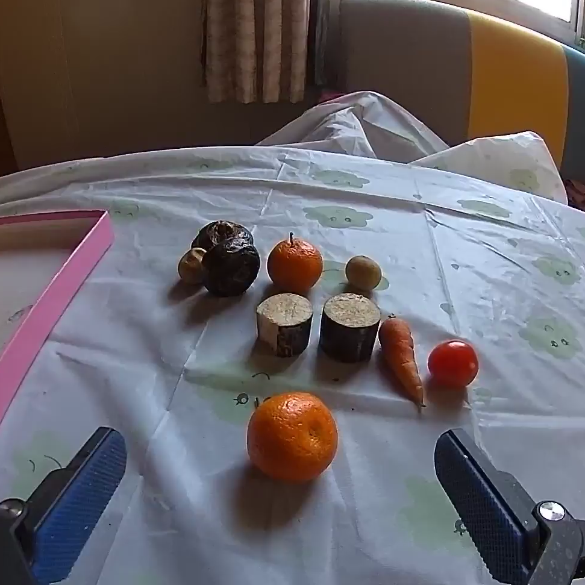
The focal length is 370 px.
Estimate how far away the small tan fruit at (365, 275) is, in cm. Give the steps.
Actual size ≈ 2.7 cm
Endpoints: (349, 259), (376, 286)
Size in pixels = √((376 − 349)² + (286 − 259)²) = 38 px
Depth = focal length × actual size / size in pixels = 370 × 2.7 / 38 = 26.3 cm
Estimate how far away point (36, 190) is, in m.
0.414
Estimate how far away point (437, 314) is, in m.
0.249
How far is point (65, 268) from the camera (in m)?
0.238
